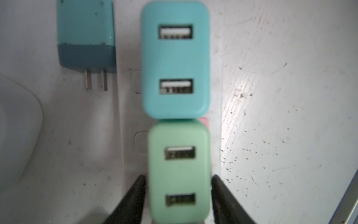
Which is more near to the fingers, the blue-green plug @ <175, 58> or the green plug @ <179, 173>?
the green plug

